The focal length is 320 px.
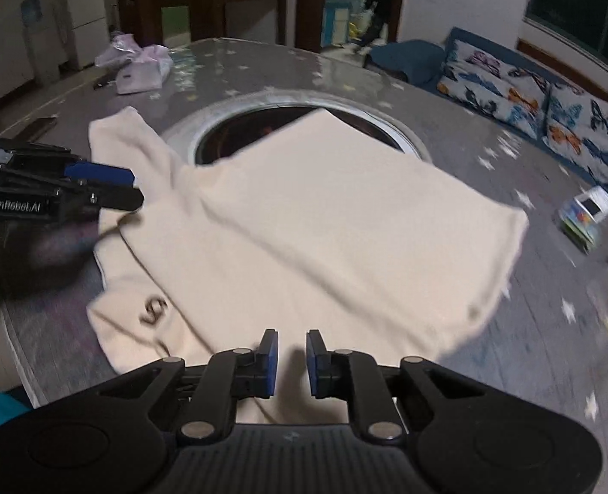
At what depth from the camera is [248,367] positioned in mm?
97

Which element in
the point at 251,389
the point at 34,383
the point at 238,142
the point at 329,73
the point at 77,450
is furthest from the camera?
the point at 329,73

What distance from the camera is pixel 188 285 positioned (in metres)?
0.20

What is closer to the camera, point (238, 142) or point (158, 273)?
point (158, 273)

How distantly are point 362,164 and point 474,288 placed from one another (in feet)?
0.55

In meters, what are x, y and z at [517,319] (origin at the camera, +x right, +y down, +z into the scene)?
(0.172, 0.056, 0.209)

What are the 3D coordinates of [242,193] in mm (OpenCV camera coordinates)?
(-54, -48, 275)

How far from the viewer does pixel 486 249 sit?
0.808 feet

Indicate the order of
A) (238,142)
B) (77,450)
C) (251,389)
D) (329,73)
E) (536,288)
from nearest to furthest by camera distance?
(77,450)
(251,389)
(536,288)
(238,142)
(329,73)

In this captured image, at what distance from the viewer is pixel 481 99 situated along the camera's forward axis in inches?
51.96

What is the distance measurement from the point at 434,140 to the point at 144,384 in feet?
1.38

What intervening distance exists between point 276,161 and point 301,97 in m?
0.19

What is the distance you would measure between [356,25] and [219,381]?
4.06 m

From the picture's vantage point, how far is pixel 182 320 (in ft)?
0.61

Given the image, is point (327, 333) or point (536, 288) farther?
point (536, 288)

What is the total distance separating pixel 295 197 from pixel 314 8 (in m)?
2.59

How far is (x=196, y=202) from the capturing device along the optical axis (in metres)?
0.26

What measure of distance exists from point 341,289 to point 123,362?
150mm

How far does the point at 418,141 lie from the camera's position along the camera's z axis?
1.229 ft

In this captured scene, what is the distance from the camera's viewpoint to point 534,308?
21.7 centimetres

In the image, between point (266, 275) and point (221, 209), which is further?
point (221, 209)

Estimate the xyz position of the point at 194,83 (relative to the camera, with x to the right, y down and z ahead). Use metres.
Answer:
(-0.182, -0.281, 0.468)

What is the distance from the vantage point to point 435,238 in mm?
253
